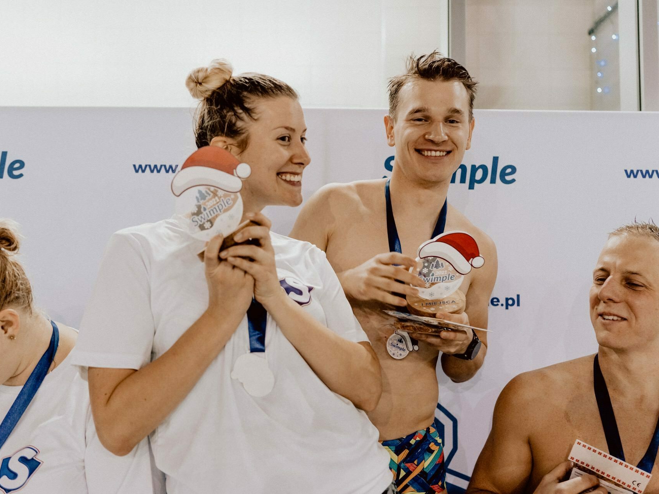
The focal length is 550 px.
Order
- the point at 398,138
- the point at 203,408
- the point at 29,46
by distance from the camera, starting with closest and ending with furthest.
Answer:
the point at 203,408, the point at 398,138, the point at 29,46

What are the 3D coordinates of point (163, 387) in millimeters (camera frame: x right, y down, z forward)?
(-386, 327, 1274)

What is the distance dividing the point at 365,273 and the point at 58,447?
3.59ft

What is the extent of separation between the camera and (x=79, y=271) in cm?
243

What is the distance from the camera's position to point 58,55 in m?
4.29

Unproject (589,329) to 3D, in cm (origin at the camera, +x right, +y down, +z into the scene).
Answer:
(120, 38, 257)

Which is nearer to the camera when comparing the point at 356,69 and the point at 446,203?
the point at 446,203

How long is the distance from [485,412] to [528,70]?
3.03 meters

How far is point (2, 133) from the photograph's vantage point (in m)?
2.45

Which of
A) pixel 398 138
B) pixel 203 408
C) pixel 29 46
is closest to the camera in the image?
pixel 203 408

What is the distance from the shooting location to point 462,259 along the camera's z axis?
68.6 inches

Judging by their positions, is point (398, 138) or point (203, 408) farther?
point (398, 138)

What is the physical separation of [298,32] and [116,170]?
245 cm

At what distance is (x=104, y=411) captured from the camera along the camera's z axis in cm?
128

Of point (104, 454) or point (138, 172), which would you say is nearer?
point (104, 454)

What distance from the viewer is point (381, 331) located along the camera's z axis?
6.98ft

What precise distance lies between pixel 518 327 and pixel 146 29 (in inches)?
141

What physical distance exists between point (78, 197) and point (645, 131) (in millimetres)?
2653

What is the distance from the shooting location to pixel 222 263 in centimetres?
130

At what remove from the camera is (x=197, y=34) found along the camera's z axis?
4.34 meters

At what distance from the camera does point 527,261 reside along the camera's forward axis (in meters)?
2.59

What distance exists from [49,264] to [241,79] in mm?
1387

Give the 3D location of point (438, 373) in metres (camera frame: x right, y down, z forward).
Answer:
(0.50, 0.57, 2.53)
